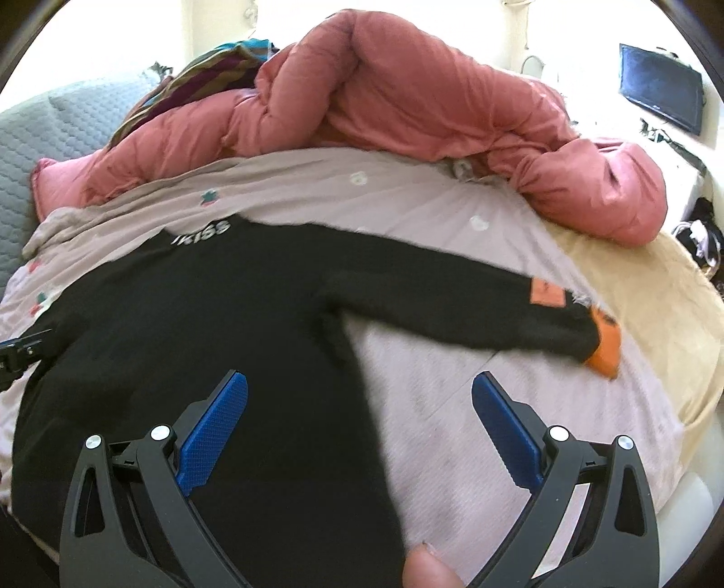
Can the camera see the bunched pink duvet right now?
Yep
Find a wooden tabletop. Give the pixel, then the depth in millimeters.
Not visible
